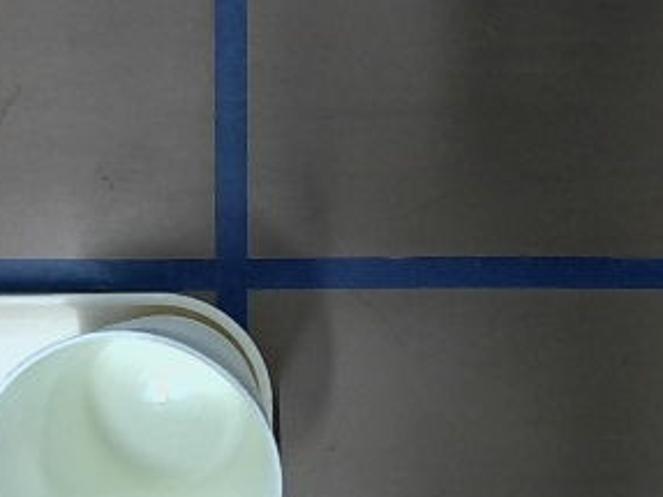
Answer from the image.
### Depth to the surface at x=12, y=387, please. Round it. Use a full sentence.
The surface at x=12, y=387 appears at a camera distance of 0.26 m.

### The surface at x=12, y=387 and the surface at x=502, y=65: distance? Round it. Use a full sentence.
A string stretched from the surface at x=12, y=387 to the surface at x=502, y=65 would measure 0.17 m.

### How far away does the surface at x=183, y=68 sit from the point where this was shot? Round it. Use a full sentence.
Looking through the camera, the surface at x=183, y=68 is about 0.33 m away.

### I want to know how far the surface at x=502, y=65 is from the camera. Round it. Use a full sentence.
From where the picture was taken, the surface at x=502, y=65 is about 0.33 m away.

### distance from camera to the surface at x=1, y=10? Round it. Use a full sentence.
By my estimate, the surface at x=1, y=10 is 0.33 m from the camera.

### Calculate the distance from the surface at x=1, y=10 to the surface at x=146, y=158. Round it. Use a full sentence.
A string stretched from the surface at x=1, y=10 to the surface at x=146, y=158 would measure 0.06 m.

